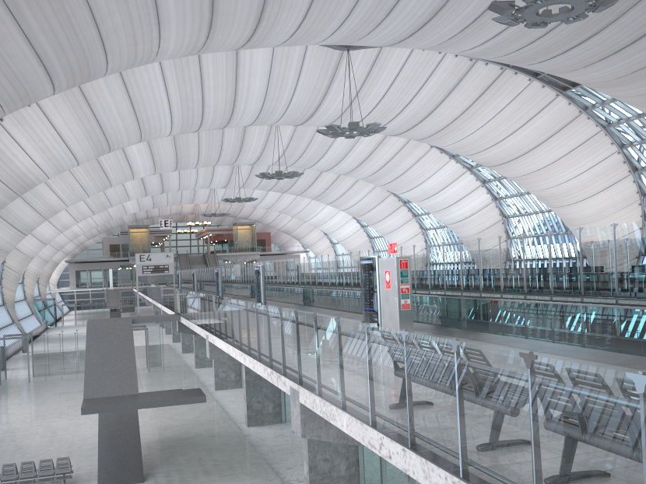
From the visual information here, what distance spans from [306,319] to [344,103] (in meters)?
37.7

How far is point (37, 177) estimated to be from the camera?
137 feet

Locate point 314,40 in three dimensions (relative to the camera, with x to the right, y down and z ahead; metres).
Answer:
(-0.40, -9.07, 31.30)

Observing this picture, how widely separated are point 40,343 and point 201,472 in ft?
88.3

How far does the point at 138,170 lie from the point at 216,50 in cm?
3247

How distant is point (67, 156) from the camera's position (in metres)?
41.6

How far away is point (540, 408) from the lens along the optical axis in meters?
4.17

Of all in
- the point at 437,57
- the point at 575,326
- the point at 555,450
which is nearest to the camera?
the point at 555,450

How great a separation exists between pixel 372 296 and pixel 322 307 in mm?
8433

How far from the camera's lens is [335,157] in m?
64.8

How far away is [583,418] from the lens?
3.79 metres

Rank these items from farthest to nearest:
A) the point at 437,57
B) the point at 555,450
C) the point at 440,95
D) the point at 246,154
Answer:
the point at 246,154 → the point at 440,95 → the point at 437,57 → the point at 555,450

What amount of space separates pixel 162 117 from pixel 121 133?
2.67 m

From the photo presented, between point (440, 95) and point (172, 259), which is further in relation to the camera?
point (440, 95)

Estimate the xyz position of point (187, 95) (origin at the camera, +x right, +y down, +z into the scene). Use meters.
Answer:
(-7.99, -8.62, 40.94)

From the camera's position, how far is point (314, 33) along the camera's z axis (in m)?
30.0

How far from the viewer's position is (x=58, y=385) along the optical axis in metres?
43.3

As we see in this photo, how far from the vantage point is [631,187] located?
164 ft

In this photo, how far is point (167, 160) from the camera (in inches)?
2386

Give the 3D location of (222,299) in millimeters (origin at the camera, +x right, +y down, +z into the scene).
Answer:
(-2419, 1375, 16549)

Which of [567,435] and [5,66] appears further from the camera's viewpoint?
[5,66]

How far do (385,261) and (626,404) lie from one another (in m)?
12.2

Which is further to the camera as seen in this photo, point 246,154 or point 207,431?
point 246,154
